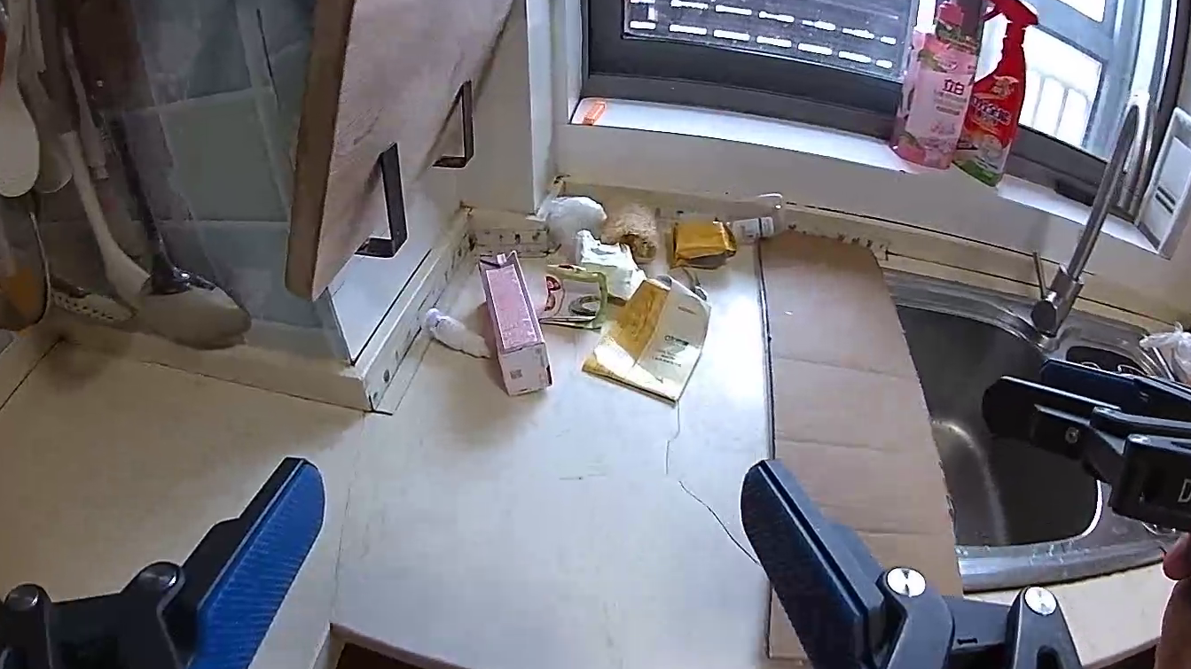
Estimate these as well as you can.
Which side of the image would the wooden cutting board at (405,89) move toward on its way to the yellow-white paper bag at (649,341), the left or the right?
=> right
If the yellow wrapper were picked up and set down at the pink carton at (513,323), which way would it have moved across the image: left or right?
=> left
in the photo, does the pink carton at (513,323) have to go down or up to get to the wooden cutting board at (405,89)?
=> up
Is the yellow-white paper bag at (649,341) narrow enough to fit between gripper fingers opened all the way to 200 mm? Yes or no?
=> yes
